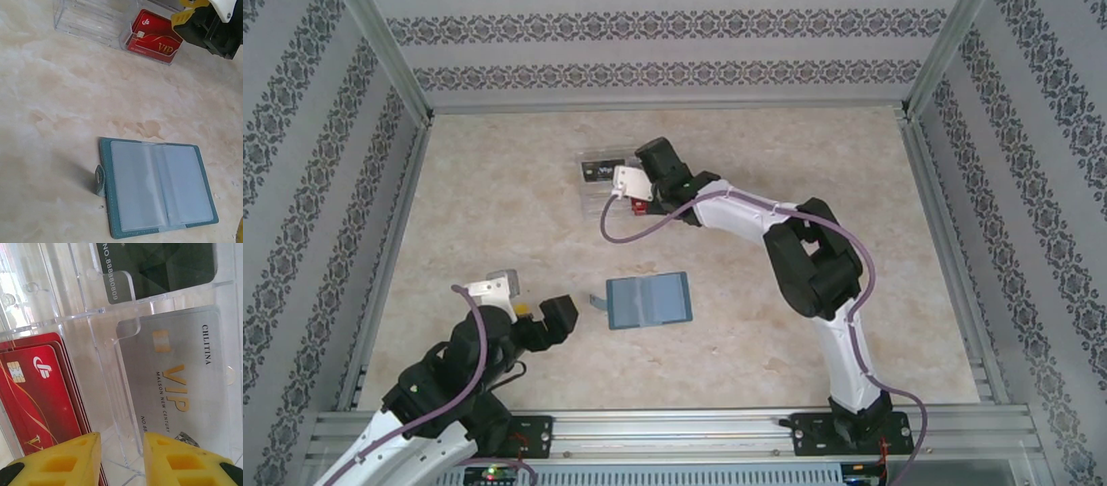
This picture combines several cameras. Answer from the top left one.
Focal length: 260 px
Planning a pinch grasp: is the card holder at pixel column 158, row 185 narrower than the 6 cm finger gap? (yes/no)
no
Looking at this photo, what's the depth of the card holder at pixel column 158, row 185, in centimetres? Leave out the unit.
29.0
